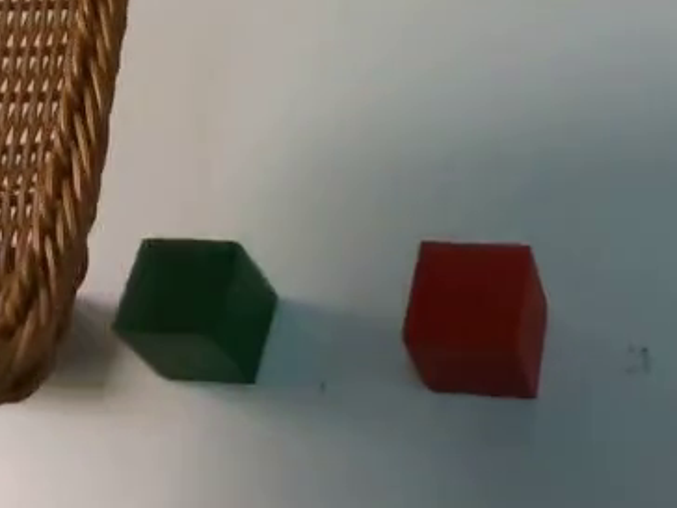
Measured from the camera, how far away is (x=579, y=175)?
542 millimetres

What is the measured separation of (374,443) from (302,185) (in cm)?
15.6

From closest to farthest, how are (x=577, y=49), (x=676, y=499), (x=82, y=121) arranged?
(x=82, y=121)
(x=676, y=499)
(x=577, y=49)

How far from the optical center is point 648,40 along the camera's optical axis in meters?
0.577

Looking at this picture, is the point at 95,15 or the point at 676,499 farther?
the point at 676,499

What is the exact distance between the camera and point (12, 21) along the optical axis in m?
0.445

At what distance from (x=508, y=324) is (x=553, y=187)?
0.117m

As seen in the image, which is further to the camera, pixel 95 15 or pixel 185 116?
pixel 185 116

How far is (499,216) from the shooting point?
0.543m

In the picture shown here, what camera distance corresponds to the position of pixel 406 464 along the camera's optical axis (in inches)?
19.06

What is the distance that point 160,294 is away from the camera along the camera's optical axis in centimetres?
50.7

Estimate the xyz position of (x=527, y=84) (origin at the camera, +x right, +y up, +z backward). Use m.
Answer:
(0.097, 0.087, -0.583)

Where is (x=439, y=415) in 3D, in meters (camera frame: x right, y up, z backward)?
(0.044, -0.071, -0.492)

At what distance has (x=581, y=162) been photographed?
0.546 meters

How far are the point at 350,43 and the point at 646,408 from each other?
0.908 feet

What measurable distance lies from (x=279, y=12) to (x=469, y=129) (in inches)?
6.00

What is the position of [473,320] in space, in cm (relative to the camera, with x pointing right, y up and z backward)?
(5.4, -2.7, -45.5)

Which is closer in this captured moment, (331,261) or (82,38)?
(82,38)

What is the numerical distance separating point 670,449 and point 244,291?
0.654ft

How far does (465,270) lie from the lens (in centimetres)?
47.0

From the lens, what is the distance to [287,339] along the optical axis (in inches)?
21.19

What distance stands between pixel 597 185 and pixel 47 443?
0.288 m

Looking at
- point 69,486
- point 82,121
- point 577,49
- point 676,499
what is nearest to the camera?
point 82,121
